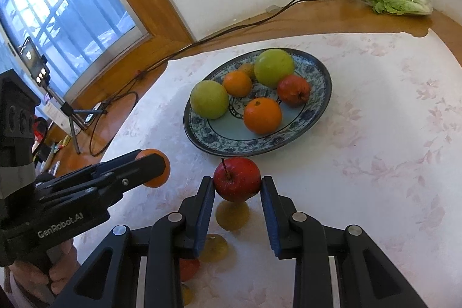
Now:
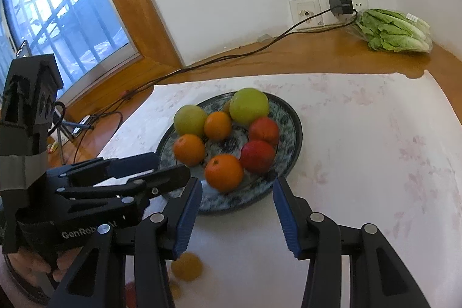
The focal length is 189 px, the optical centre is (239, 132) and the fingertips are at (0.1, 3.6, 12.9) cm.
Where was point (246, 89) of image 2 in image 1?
[267, 50]
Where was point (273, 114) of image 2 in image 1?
[298, 66]
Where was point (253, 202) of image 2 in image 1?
[296, 137]
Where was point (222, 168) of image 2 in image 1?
[262, 109]
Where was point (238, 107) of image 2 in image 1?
[263, 67]
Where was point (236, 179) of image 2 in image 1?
[275, 121]
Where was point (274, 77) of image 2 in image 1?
[290, 39]
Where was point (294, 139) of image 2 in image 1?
[323, 83]
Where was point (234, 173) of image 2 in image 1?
[273, 116]
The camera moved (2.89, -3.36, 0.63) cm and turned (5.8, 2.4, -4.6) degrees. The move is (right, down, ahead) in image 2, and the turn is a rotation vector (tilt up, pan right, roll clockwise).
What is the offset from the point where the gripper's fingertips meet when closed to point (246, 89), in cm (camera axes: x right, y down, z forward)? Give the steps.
Match in image 1: (267, 50)
Lens distortion: too large to triangulate
Depth ~ 20.5 cm
Right of the camera = (x - centre x) * depth / focal length = (246 - 239) * 20.5 / 189 = 0.8 cm
Down from the camera = (y - centre y) * depth / focal length = (89 - 132) * 20.5 / 189 = -4.7 cm
From the fingertips = (right, down, depth) - fingertips = (0.8, -4.7, 20.5) - (0.1, 3.6, 12.9) = (0.7, -8.3, 7.6) cm
If I closed now, would that point be between the fingertips? no
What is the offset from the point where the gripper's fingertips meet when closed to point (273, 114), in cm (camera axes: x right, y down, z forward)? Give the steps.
Match in image 1: (298, 66)
Lens distortion: too large to triangulate
Depth ~ 22.2 cm
Right of the camera = (x - centre x) * depth / focal length = (273 - 239) * 22.2 / 189 = 4.0 cm
Down from the camera = (y - centre y) * depth / focal length = (114 - 132) * 22.2 / 189 = -2.1 cm
From the fingertips = (right, down, depth) - fingertips = (4.0, -2.1, 22.2) - (0.1, 3.6, 12.9) = (3.9, -5.7, 9.3) cm
If I closed now, would that point be between the fingertips? no
